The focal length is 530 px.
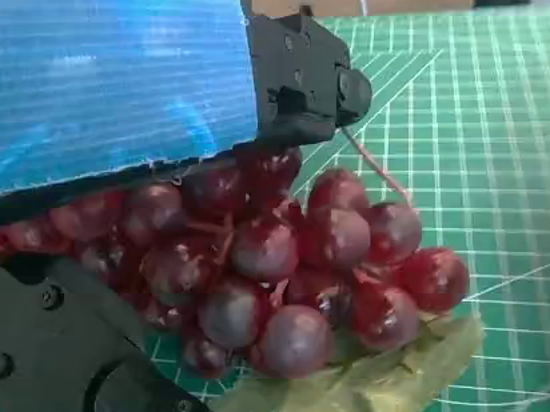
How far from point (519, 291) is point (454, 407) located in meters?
0.045

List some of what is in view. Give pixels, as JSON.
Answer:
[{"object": "glossy red grapes", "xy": [289, 264]}]

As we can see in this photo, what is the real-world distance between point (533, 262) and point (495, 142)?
0.211ft

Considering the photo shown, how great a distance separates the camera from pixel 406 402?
0.381 feet

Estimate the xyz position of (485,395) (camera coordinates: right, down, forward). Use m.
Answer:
(0.055, 0.050, 0.133)

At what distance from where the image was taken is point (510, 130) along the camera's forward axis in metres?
0.215

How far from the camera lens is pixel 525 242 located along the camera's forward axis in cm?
17.1

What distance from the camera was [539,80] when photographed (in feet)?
0.782

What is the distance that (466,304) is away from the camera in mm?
156

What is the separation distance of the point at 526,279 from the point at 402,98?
0.113 meters

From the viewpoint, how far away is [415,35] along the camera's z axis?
287 millimetres

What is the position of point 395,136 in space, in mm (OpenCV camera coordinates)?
(51, -29, 224)

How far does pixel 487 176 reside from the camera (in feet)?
0.645

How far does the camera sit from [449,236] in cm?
17.6
